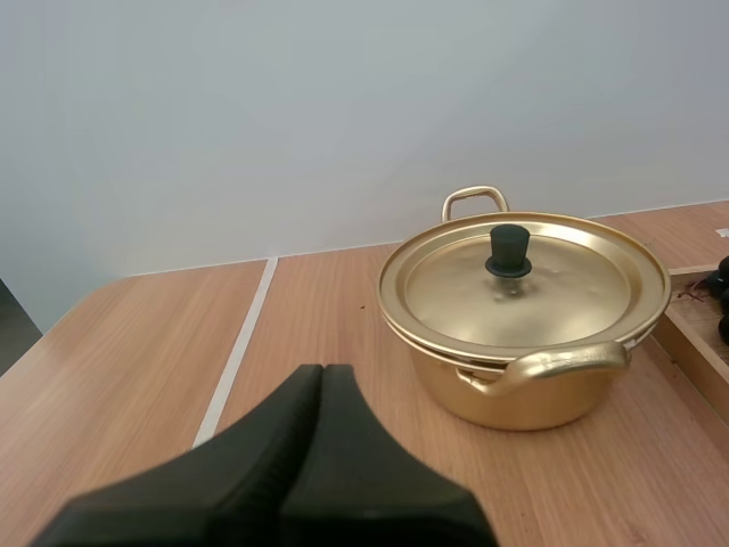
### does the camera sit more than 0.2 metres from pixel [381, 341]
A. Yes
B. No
A

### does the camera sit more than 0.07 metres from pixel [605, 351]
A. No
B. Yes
B

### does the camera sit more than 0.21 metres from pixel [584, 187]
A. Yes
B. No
A

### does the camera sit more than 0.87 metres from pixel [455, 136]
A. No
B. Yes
A

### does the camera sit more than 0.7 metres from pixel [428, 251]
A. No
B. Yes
A

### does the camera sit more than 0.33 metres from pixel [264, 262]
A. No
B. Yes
B

